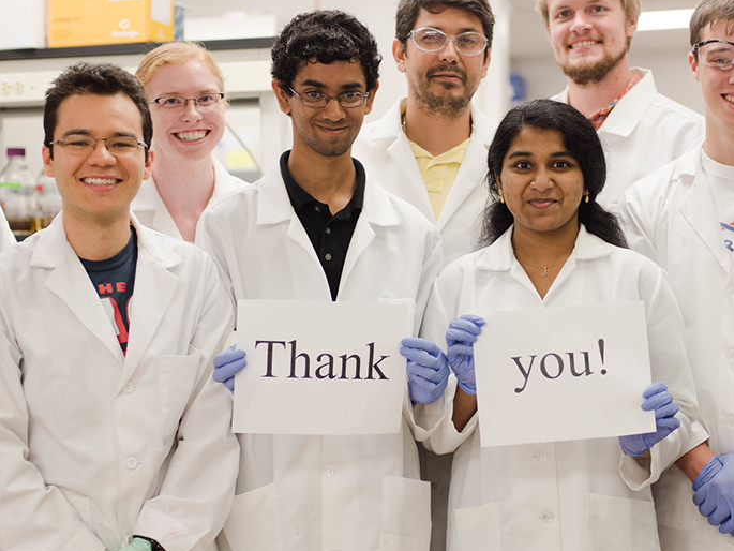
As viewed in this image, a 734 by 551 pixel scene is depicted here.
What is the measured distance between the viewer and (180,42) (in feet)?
8.59

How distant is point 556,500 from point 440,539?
0.39 metres

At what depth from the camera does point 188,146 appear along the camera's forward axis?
97.2 inches

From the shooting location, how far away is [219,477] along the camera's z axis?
1.72 metres

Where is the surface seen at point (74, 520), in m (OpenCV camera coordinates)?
(-0.52, 0.44, 1.63)

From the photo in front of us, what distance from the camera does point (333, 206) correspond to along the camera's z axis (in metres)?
1.92

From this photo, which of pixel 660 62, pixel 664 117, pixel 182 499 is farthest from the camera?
pixel 660 62

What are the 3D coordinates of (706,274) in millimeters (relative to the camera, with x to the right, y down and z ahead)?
(720, -1, 1901)

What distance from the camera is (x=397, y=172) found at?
2.32 meters

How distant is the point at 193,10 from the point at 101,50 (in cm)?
129

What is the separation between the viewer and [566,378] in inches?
66.5

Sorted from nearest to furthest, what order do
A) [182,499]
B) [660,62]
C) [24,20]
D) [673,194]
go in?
1. [182,499]
2. [673,194]
3. [24,20]
4. [660,62]

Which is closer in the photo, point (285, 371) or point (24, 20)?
point (285, 371)

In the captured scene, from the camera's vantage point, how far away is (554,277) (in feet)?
6.01

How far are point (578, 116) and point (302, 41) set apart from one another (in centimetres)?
58

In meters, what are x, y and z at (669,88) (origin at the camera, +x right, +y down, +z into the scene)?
(3.20, -1.98, 9.44)

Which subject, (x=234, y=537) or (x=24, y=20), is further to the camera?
(x=24, y=20)

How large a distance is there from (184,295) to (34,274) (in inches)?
11.1

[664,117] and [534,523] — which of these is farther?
[664,117]

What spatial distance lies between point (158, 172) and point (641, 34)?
7.11m

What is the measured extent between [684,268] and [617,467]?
0.47 meters

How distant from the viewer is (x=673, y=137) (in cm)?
243

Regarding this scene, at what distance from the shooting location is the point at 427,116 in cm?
234
